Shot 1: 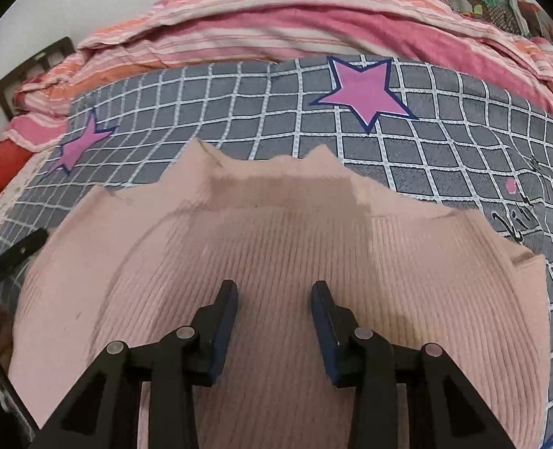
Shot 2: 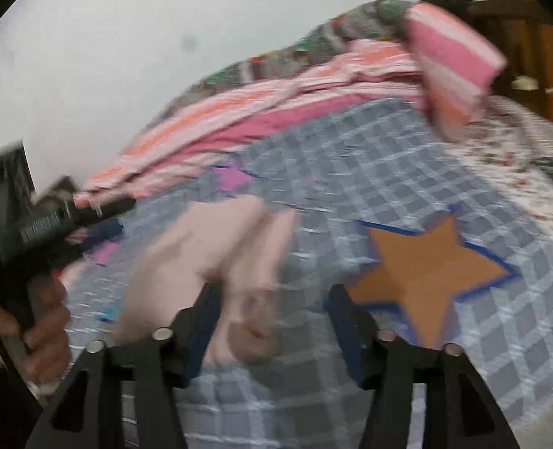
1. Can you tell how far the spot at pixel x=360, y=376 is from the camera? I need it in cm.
approx. 6.6 centimetres
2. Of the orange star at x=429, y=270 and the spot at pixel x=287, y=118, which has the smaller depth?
the orange star at x=429, y=270
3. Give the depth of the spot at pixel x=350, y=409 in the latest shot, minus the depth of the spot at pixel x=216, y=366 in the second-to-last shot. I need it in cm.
7.3 centimetres
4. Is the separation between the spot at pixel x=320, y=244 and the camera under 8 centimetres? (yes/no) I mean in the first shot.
no
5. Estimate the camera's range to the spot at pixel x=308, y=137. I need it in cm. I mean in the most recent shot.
approx. 47.6 centimetres
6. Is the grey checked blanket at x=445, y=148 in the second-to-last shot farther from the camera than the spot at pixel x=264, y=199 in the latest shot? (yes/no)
no
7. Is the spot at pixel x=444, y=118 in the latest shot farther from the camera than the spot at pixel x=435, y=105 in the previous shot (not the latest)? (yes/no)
yes
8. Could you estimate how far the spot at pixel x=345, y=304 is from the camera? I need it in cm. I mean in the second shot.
approx. 9.6 centimetres
